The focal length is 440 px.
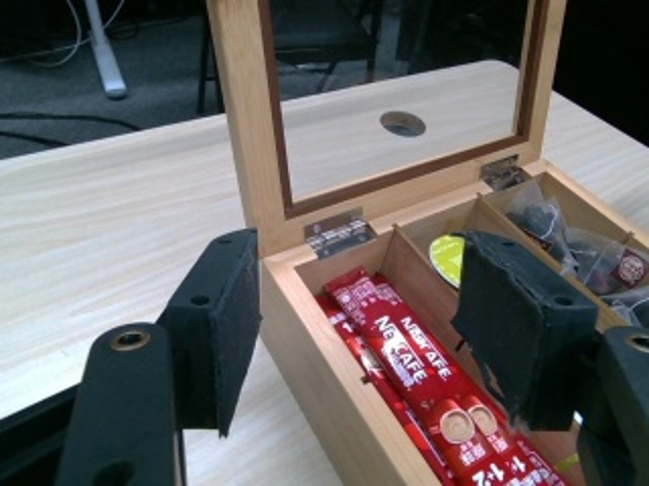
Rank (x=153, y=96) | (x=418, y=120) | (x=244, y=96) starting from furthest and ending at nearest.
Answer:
(x=153, y=96)
(x=418, y=120)
(x=244, y=96)

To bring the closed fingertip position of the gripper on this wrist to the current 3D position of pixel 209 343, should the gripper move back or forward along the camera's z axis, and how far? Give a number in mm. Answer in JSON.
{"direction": "back", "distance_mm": 40}

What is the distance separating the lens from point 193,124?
0.425m

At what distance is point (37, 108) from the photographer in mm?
1435

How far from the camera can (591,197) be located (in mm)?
296

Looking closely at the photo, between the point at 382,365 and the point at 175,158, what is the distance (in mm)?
267

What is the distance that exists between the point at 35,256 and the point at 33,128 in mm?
1333

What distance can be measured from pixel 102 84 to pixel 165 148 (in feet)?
4.634

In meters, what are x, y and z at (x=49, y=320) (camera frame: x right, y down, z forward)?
(-0.168, 0.048, 0.267)

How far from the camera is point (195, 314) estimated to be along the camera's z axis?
0.073m

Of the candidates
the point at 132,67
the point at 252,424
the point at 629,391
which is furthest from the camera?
the point at 132,67

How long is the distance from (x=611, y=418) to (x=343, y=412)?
140 mm

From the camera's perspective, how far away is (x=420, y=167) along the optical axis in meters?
0.270

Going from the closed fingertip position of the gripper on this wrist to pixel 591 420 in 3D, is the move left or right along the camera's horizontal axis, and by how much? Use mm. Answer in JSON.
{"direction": "right", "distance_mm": 33}

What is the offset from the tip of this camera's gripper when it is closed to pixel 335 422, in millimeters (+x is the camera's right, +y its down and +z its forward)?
(-4, 77, 92)

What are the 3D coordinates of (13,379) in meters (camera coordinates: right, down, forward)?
(-0.172, 0.076, 0.241)

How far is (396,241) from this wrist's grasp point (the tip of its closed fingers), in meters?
0.144

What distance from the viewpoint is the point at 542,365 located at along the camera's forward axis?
0.075 m

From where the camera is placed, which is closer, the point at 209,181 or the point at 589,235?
the point at 589,235

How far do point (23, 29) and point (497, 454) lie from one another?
182.0cm

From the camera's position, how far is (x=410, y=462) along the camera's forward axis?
16.6cm

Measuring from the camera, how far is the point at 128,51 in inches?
69.68

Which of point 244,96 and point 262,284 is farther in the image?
point 262,284

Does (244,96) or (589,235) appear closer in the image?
(244,96)

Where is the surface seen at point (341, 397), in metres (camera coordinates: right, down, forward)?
(0.007, 0.067, 0.189)

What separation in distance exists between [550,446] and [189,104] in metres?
1.596

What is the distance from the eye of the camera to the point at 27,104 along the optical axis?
1.438 metres
